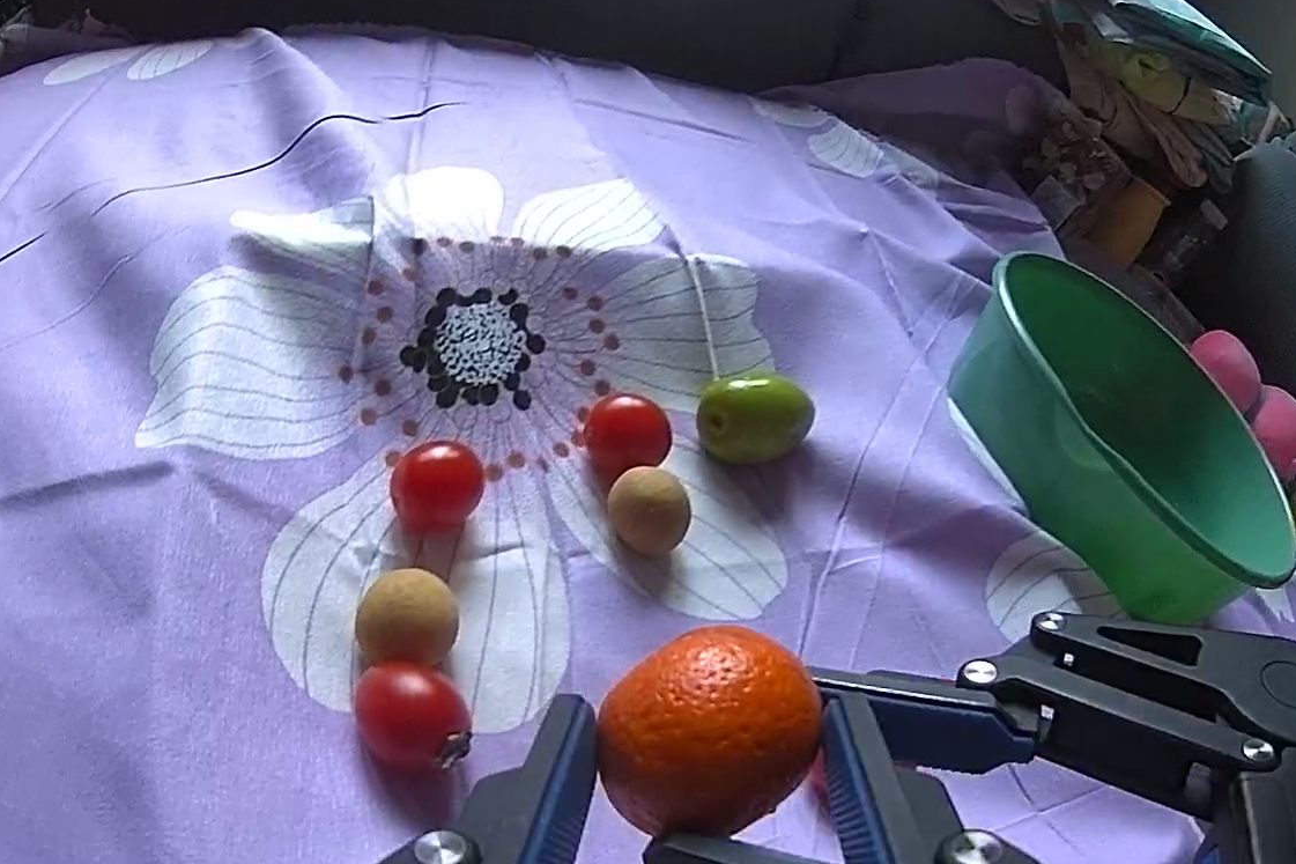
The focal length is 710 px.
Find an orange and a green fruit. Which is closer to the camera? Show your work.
Orange: pixel (709, 729), depth ≈ 10.6 cm
Green fruit: pixel (754, 420), depth ≈ 24.1 cm
Compare the depths: 10.6 < 24.1
Closer: orange
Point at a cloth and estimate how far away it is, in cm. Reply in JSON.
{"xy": [286, 222], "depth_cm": 20.7}
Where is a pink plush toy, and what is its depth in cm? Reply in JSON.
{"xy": [1281, 426], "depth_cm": 52.6}
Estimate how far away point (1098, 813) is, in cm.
19.4
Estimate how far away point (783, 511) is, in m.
0.250
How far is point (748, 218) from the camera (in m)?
0.368
